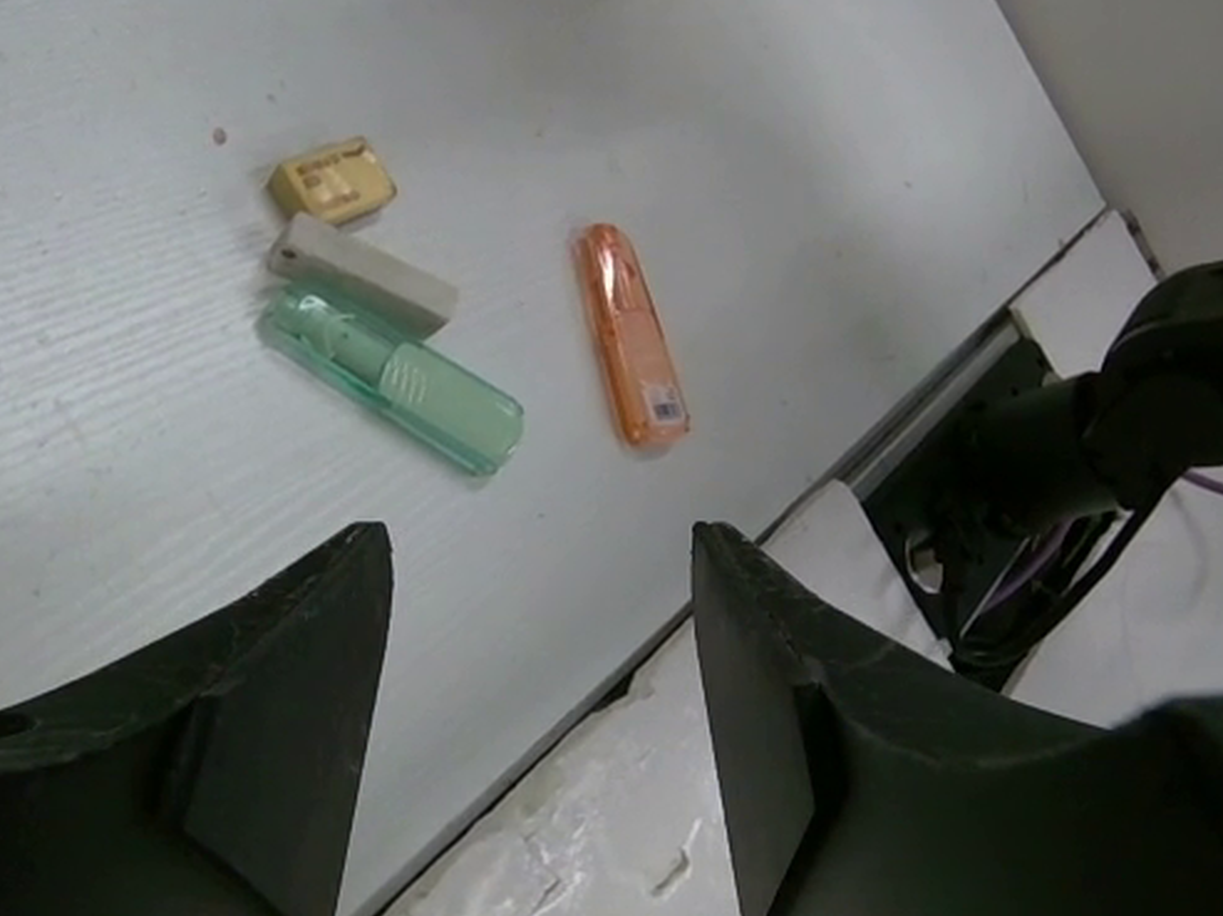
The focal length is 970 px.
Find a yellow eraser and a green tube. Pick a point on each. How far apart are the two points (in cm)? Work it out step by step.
Yellow eraser: at (336, 184), depth ~ 29.5 cm
Green tube: at (331, 336), depth ~ 28.3 cm
Difference in the image plane ~ 4.7 cm
Depth difference = 29.5 - 28.3 = 1.2 cm
Straight-line distance = sqrt(difference in the image plane**2 + depth difference**2) = sqrt(4.7**2 + 1.2**2) = 4.9 cm
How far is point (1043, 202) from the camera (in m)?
0.606
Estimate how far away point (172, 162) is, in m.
0.280
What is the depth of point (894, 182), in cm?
50.8
